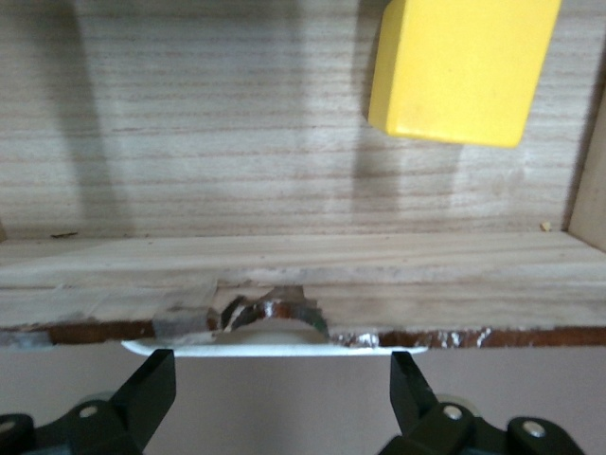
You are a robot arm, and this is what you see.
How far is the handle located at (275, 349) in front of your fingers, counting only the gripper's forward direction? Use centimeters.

Something like 1.5 centimeters.

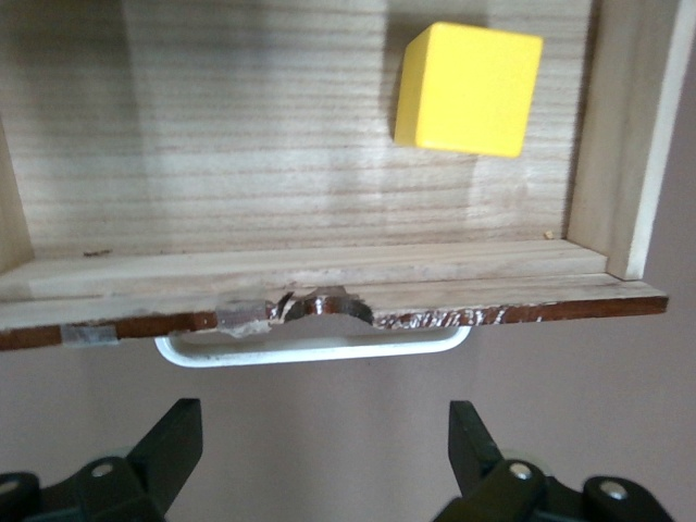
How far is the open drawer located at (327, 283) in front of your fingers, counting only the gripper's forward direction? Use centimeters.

Something like 4.4 centimeters.

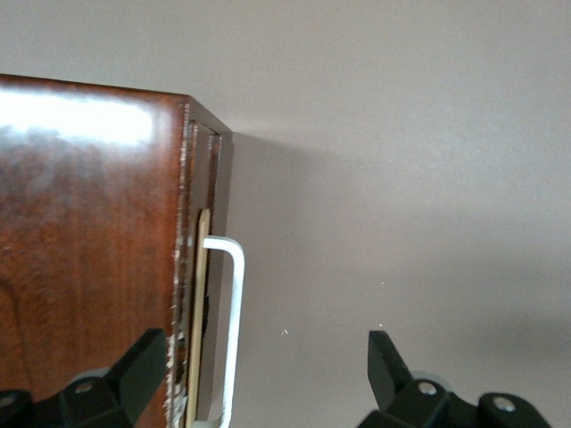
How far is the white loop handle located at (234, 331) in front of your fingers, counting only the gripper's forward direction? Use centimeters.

Something like 10.1 centimeters.

